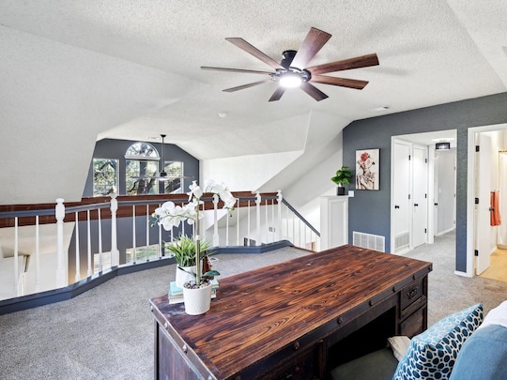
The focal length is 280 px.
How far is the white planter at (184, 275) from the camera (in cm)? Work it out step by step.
Edge pixels: (182, 266), (182, 288)
Physical size ≈ 11.0 cm
Size in the image = 288 - 266 = 22 px
Distance from the camera = focal length · physical size / size in the image = 280 · 11.0 / 22 = 140.0 cm
